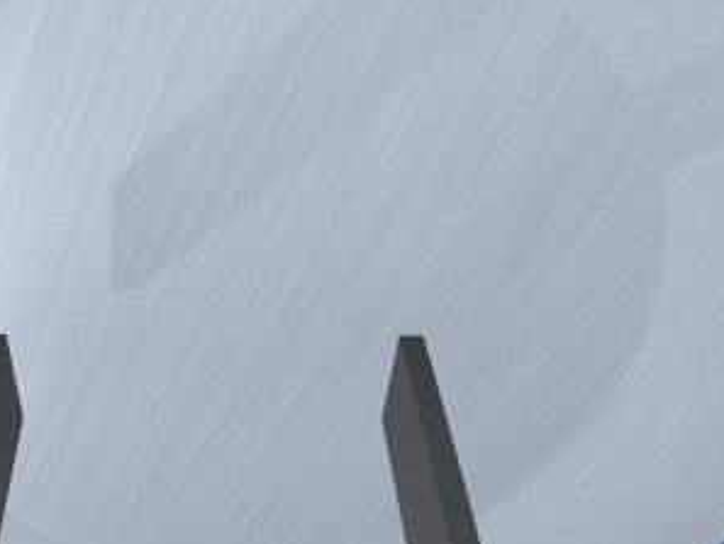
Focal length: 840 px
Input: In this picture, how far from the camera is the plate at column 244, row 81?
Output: Approx. 9.9 cm
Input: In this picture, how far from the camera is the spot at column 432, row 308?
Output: Approx. 12.5 cm
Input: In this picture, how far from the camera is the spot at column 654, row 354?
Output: Approx. 14.0 cm
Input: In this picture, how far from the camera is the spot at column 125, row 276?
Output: Approx. 11.3 cm
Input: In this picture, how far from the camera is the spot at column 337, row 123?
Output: Approx. 10.4 cm
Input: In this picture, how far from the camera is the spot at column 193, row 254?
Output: Approx. 11.2 cm
